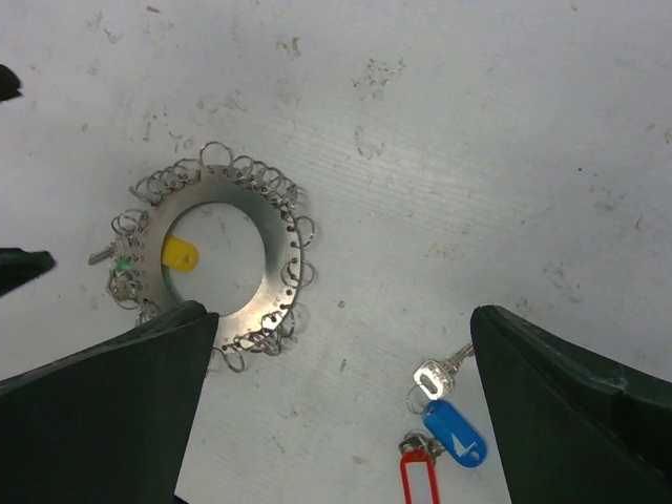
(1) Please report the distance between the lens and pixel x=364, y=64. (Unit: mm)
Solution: 313 mm
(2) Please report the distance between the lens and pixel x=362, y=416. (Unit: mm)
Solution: 315 mm
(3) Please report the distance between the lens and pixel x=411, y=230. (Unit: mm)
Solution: 304 mm
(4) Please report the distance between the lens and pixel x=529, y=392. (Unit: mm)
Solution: 98 mm
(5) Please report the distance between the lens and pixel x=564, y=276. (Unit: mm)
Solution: 277 mm
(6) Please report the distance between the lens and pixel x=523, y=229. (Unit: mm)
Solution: 284 mm
